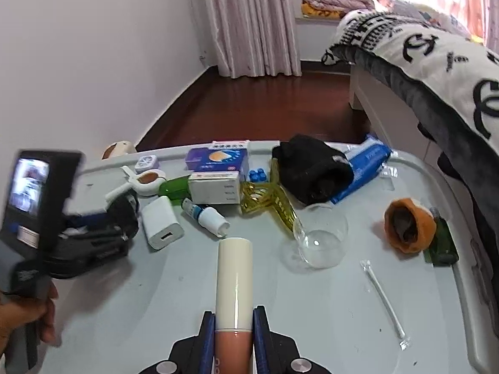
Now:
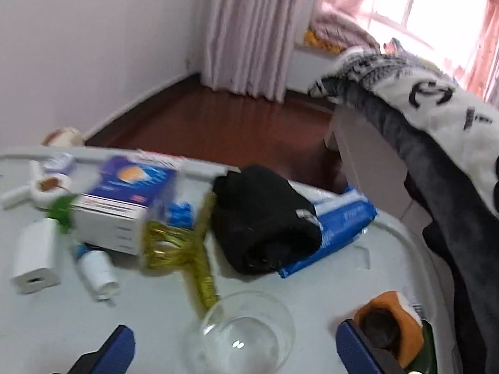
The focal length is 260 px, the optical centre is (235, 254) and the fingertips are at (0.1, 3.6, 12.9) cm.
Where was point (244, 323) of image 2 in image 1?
[316, 233]
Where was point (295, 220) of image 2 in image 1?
[332, 163]
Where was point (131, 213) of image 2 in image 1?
[231, 176]
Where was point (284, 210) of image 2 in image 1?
[324, 158]
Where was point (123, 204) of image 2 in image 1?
[223, 172]
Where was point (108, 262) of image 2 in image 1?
[218, 213]
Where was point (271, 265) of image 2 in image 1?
[325, 194]
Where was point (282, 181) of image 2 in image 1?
[318, 142]
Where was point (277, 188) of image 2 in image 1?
[316, 146]
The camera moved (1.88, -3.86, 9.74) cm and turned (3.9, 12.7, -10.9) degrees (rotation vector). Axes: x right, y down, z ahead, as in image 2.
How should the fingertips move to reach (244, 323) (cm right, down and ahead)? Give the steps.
Match in image 1: (316, 233)
Lens distortion: small
Without the rotation = (316, 233) rotated by (-3.9, -12.7, 10.9) degrees = (257, 261)
Shift in y = 261 - 323 = -62 px
Pixels from centre = 261 - 254 = 7 px
Depth = (focal length * move down - pixels from centre * move ahead) / shift = (260 * (-3.86) - 7 * 9.74) / (-62) = (-1003.6 - 68.18) / (-62) = -1071.78 / (-62) = 17.3 cm
Right of the camera = (x - centre x) * depth / focal length = (244 - 235) * 17.3 / 260 = 0.6 cm
Down from the camera = (y - centre y) * depth / focal length = (323 - 254) * 17.3 / 260 = 4.6 cm
Offset = (right, down, depth) - fingertips = (0.6, 4.6, 17.3) - (0.1, 3.6, 12.9) = (0.5, 1.0, 4.4) cm
Would the fingertips close on that exact spot? no
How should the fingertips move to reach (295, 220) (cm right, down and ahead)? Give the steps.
Match in image 1: (332, 163)
Lens distortion: too large to triangulate
Depth ~ 17.2 cm
Right of the camera = (x - centre x) * depth / focal length = (295 - 235) * 17.2 / 260 = 4.0 cm
Down from the camera = (y - centre y) * depth / focal length = (220 - 254) * 17.2 / 260 = -2.2 cm
Offset = (right, down, depth) - fingertips = (4.0, -2.2, 17.2) - (0.1, 3.6, 12.9) = (3.9, -5.8, 4.3) cm
Would the fingertips close on that exact spot? no
